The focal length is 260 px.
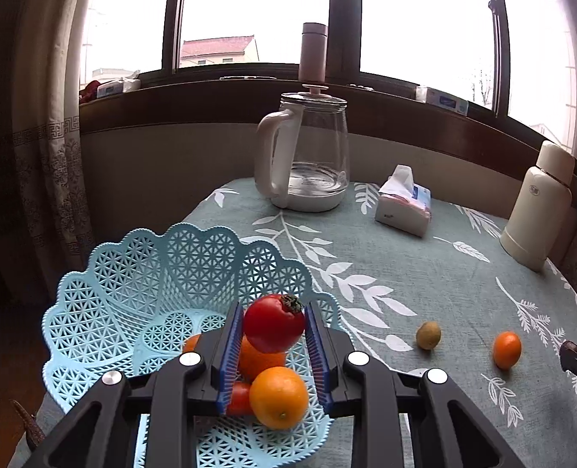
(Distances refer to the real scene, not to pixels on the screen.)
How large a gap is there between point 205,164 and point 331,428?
0.66 meters

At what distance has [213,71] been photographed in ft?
2.16

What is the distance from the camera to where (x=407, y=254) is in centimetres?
34.4

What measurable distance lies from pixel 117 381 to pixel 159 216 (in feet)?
2.59

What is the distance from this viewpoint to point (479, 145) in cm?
54.0

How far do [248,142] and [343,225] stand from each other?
363 mm

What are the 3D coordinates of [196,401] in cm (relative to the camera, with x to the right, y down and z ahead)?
(-2.7, 5.0, 6.3)

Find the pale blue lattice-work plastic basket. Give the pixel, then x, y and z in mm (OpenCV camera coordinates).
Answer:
(117, 306), at (-142, 60, 179)

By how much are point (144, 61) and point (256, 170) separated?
72.6cm

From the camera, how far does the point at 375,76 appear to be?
63.8cm

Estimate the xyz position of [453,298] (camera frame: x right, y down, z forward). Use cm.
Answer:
(20.7, 7.8, 27.5)

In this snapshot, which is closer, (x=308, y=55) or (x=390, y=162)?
(x=308, y=55)

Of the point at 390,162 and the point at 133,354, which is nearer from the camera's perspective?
the point at 133,354

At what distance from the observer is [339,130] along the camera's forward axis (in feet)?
1.32

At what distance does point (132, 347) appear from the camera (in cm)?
17.0

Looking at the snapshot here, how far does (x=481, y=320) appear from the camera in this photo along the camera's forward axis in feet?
0.80

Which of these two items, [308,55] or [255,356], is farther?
[308,55]

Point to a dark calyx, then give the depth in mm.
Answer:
(291,305), 117 mm

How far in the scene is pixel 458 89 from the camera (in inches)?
24.17
